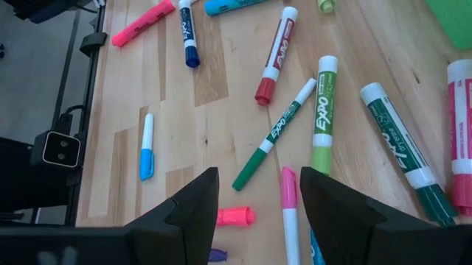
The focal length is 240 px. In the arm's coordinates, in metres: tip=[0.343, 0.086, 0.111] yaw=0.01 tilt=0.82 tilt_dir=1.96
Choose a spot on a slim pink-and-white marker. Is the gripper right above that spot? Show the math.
Slim pink-and-white marker: pixel (289, 214)
Going straight down, the gripper lands at: (296, 202)
Error right in the image ≈ -0.006 m
Error up in the image ≈ -0.010 m
Image right, in the arm's axes = (cos(yaw), sin(yaw)) = (cos(0.01), sin(0.01)) = (1.000, 0.010)
Image up, in the arm's axes = (-sin(yaw), cos(yaw)) = (-0.010, 1.000)
Move = error right × image right + error up × image up = -0.006 × (1.000, 0.010) + (-0.010) × (-0.010, 1.000) = (-0.006, -0.010) m
New position = tip + move = (0.343, 0.086) + (-0.006, -0.010) = (0.337, 0.076) m
Length of the move = √((-0.006)² + (-0.010)²) = 0.012 m
Lined up (within 0.02 m)? 0.012 < 0.02, so yes
